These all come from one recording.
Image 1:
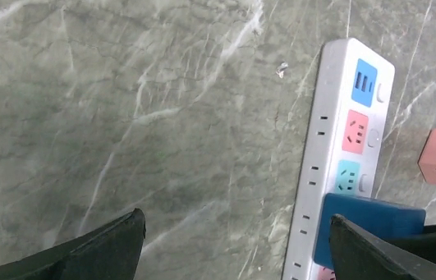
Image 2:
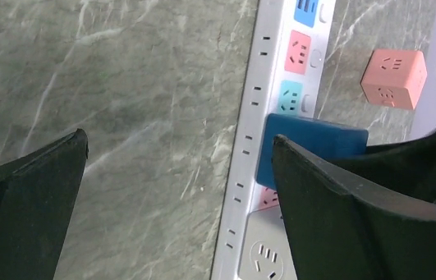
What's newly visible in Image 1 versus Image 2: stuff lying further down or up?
Up.
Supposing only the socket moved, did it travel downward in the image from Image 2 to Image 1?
Yes.
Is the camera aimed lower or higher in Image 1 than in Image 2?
Higher.
